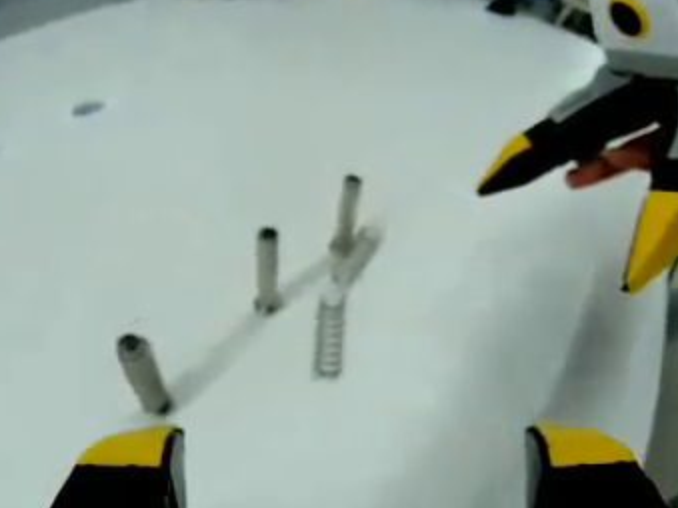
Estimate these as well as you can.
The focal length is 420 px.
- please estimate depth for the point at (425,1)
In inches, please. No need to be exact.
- 44 inches.
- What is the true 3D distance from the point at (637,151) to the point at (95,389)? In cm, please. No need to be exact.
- 34 centimeters.
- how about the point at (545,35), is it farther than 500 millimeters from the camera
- Yes.
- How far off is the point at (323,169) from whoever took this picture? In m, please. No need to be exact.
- 0.36 meters.
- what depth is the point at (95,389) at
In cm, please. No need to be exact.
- 19 centimeters.
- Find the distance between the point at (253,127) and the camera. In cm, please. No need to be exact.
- 40 centimeters.
